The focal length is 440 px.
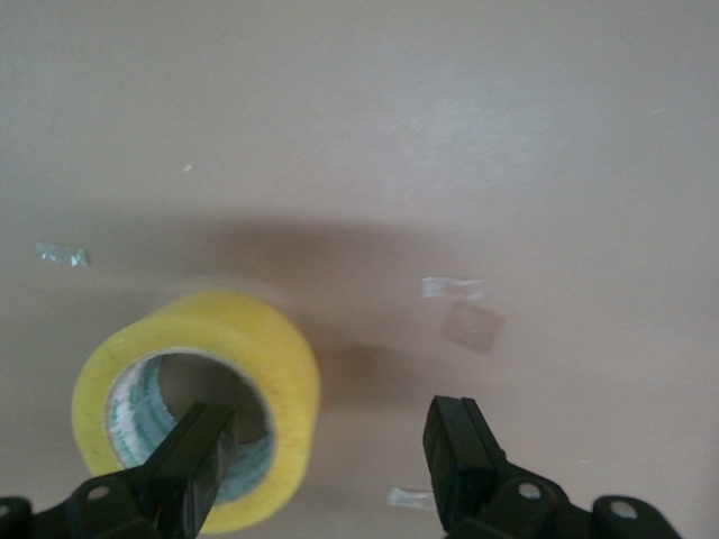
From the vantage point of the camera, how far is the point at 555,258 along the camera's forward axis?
0.227 metres

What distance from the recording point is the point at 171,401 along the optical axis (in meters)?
0.243

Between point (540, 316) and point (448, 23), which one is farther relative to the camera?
point (540, 316)

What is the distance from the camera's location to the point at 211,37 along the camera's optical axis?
0.682 feet

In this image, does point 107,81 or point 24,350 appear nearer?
point 107,81

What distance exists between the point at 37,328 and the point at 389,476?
214mm

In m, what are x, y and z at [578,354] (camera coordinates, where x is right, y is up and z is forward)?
(0.118, -0.046, 0.237)

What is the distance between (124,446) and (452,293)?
6.94 inches

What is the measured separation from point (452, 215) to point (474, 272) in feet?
0.107

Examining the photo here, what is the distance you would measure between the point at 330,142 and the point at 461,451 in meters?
0.154

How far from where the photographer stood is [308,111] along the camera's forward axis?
8.43 inches

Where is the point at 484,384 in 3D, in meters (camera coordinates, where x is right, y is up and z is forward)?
(0.068, -0.063, 0.241)

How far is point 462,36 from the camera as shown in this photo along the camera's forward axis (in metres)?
0.207

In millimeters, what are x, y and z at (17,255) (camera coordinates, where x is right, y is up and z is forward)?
(-184, 8, 229)

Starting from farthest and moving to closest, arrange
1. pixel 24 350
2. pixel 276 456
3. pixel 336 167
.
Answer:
pixel 24 350
pixel 336 167
pixel 276 456

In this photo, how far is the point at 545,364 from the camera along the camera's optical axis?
23.8cm

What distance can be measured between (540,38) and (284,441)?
0.224 metres

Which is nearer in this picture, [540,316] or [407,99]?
[407,99]

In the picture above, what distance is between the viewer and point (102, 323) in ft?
0.776

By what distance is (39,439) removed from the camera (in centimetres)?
25.0

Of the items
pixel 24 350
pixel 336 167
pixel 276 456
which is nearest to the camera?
pixel 276 456

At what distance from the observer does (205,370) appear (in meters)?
0.240
